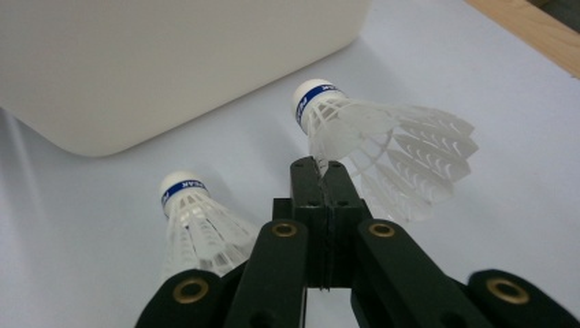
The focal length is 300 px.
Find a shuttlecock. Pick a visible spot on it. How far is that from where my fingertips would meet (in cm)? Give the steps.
Where the fingertips would meet: at (313, 181), depth ≈ 11.2 cm
Shuttlecock: at (404, 146), depth ≈ 11.9 cm
Forward = object depth - fingertip depth = 11.9 - 11.2 = 0.7 cm
Right of the fingertips ≈ 3.7 cm
Down from the fingertips ≈ -1.3 cm
Total distance = √(forward² + right² + down²) = √(0.7² + 3.7² + (-1.3)²) = 4.0 cm
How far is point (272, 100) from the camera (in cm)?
22.2
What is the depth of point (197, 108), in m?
0.20
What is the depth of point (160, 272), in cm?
16.4
